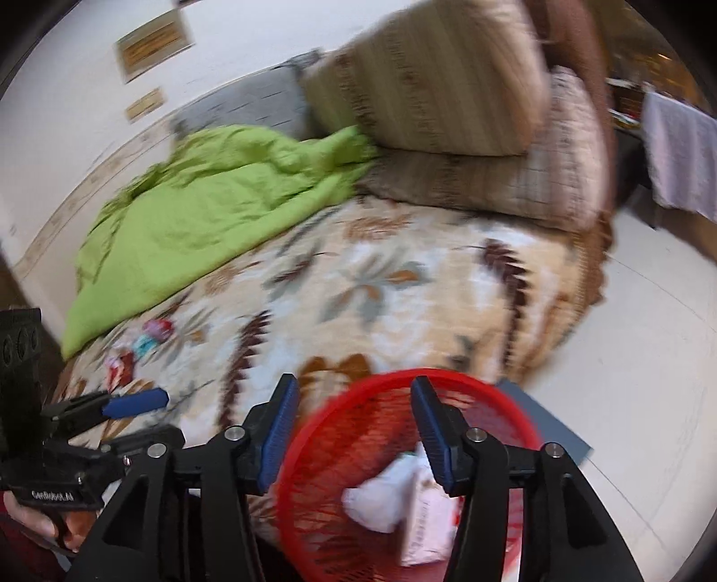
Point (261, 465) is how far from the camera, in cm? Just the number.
6.8
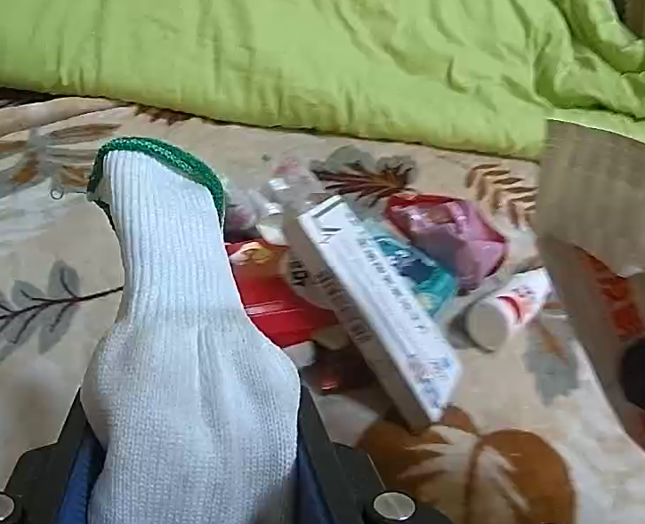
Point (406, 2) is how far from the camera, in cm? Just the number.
59.8
